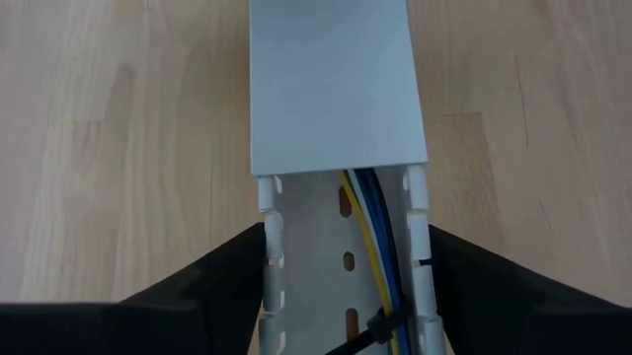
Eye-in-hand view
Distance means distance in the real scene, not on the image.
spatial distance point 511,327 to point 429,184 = 8.5 cm.
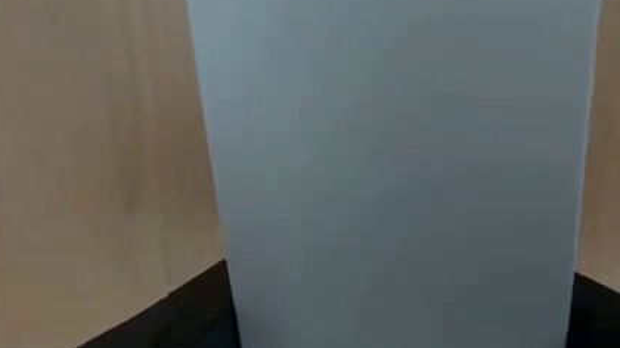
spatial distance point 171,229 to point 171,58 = 4.1 cm.
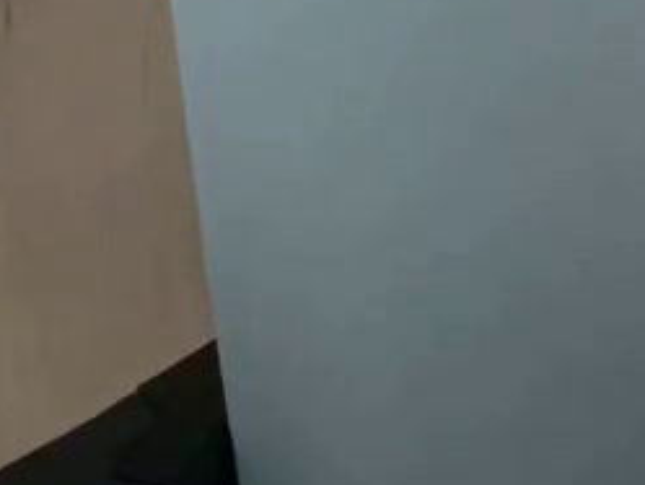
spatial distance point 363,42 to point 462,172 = 1.3 cm.
